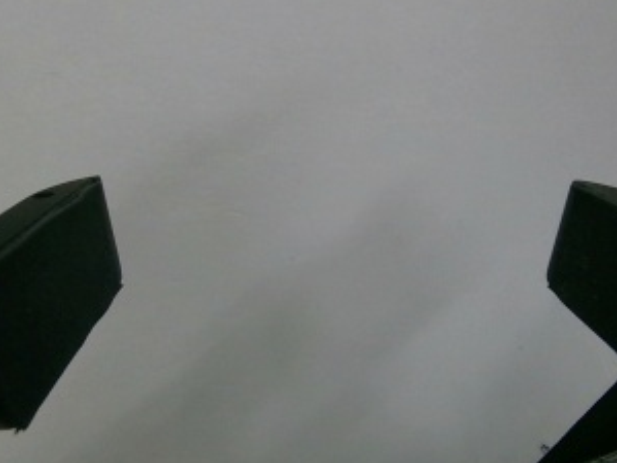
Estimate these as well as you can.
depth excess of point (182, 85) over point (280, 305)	3.7cm.
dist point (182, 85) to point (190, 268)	8.4cm.
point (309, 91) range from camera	19.4cm.
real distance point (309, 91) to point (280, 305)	9.5cm.
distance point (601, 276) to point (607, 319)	0.8cm.
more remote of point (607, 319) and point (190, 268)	Point (190, 268).
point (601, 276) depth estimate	7.8cm.
